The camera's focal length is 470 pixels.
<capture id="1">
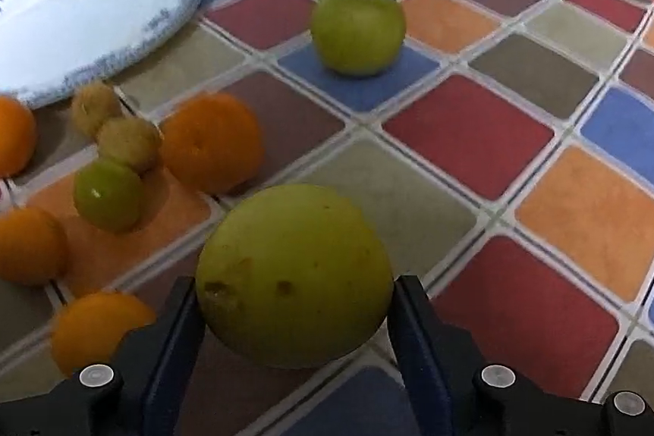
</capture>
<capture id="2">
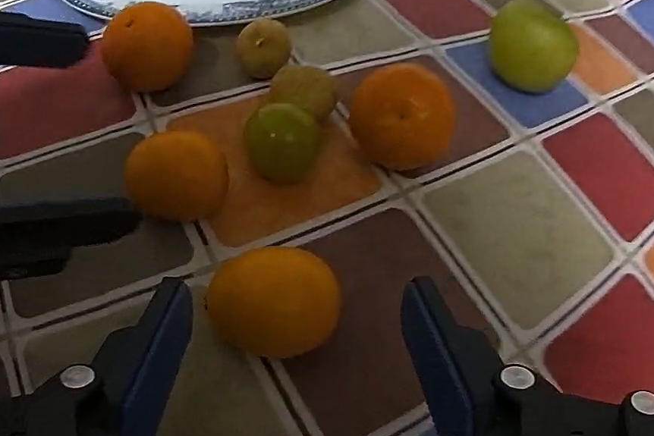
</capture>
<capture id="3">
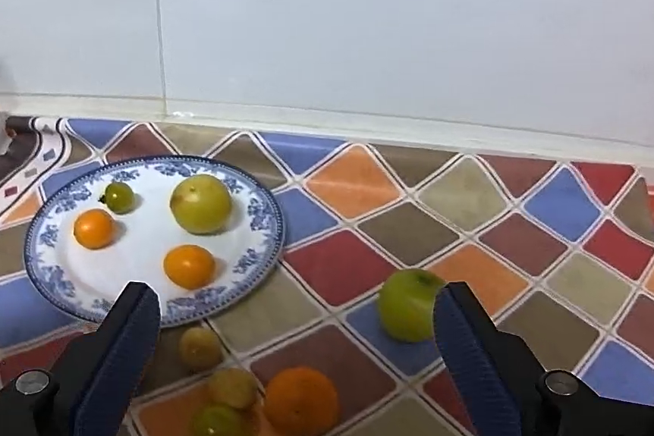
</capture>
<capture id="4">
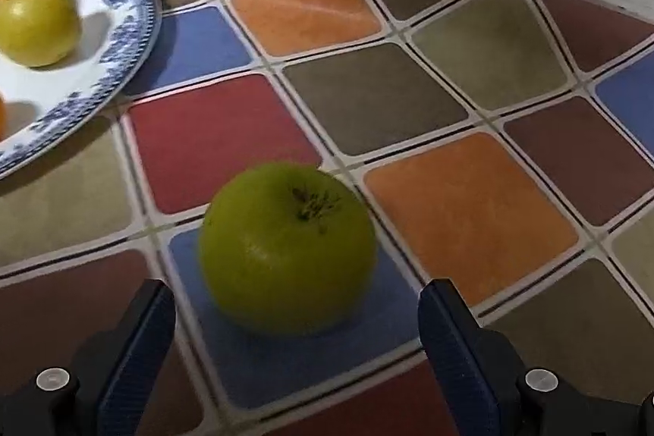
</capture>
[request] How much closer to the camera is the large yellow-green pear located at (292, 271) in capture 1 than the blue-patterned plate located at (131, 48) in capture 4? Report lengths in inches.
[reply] 4.8 in.
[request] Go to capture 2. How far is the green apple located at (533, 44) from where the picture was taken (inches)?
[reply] 8.0 in.
